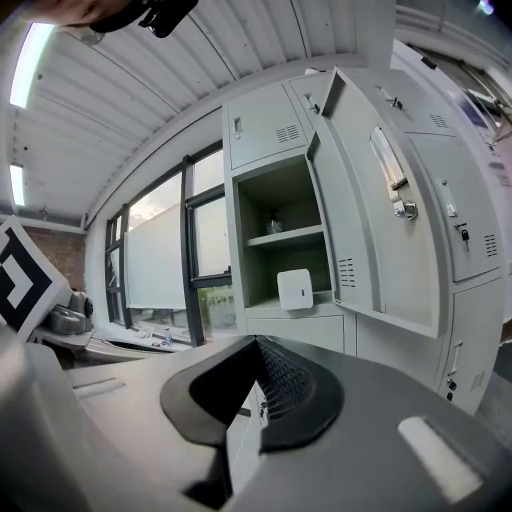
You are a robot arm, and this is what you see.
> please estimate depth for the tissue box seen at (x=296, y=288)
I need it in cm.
33.8 centimetres.
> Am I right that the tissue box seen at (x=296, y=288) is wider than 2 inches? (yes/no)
Yes.
